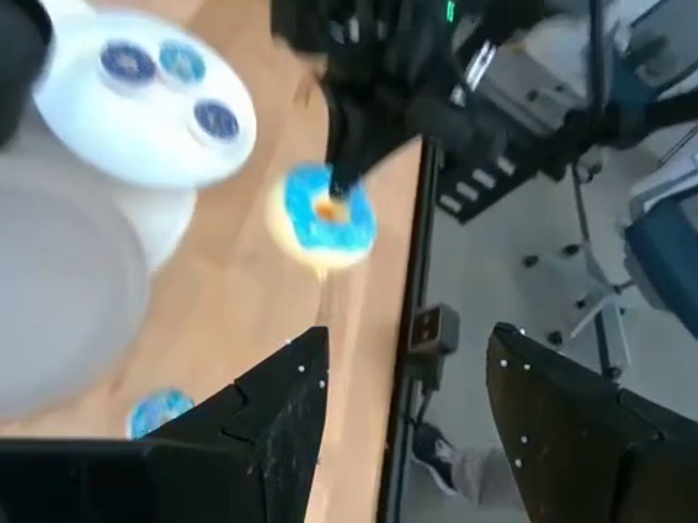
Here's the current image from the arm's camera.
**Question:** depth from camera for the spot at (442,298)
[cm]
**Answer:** 182.5 cm from the camera.

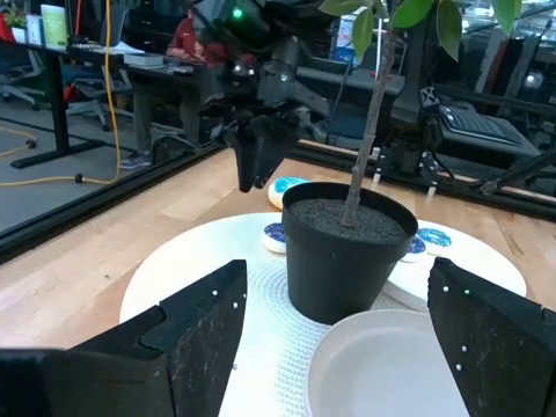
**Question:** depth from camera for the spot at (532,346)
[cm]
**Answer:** 6.3 cm from the camera.

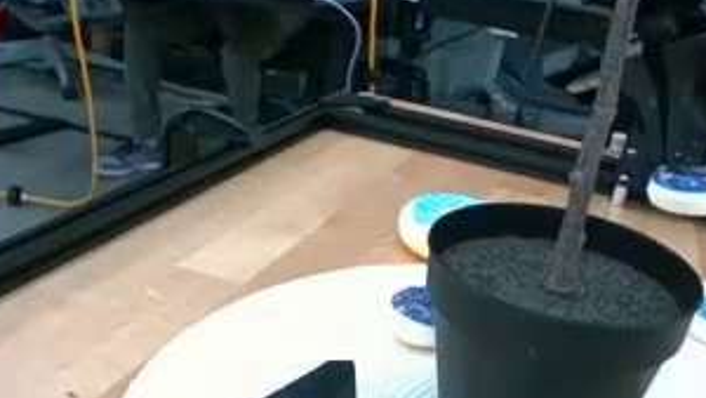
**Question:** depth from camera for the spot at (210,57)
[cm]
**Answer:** 234.9 cm from the camera.

